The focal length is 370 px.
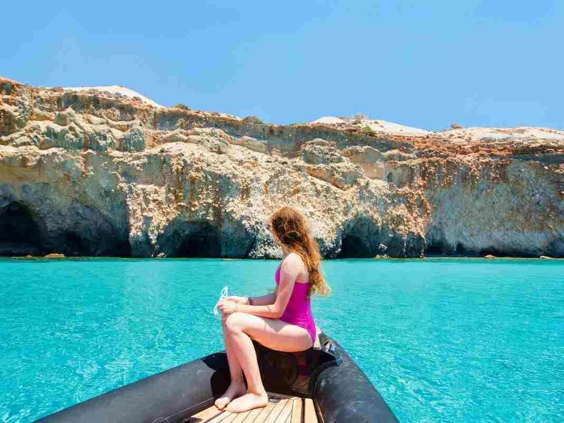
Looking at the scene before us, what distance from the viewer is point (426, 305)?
29.6ft

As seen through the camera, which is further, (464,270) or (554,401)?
(464,270)

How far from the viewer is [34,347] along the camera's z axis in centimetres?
542

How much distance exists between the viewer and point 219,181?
27.6 m

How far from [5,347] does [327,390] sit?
17.2 feet

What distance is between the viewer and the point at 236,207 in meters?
27.1

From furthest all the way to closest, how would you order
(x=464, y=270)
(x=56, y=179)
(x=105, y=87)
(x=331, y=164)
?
(x=105, y=87), (x=331, y=164), (x=56, y=179), (x=464, y=270)

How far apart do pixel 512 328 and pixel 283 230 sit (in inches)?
235

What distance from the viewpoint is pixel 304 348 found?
9.71 ft

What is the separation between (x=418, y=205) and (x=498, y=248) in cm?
930

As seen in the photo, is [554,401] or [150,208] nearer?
[554,401]

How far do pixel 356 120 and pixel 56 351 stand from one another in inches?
2561

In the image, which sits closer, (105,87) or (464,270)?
(464,270)

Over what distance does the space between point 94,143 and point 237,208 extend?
1055cm

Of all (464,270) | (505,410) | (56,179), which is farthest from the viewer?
(56,179)

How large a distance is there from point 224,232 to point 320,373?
25.1 meters

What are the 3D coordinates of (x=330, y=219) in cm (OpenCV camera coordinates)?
(381, 60, 2885)

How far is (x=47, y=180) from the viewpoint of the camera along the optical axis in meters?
23.8

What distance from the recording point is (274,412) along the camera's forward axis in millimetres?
2662

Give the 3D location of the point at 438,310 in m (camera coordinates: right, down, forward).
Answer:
(3.56, 2.25, 8.37)

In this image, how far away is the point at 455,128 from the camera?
6155 cm

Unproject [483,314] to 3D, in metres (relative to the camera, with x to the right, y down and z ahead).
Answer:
(4.36, 2.23, 7.97)

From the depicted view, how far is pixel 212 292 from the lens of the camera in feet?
34.3
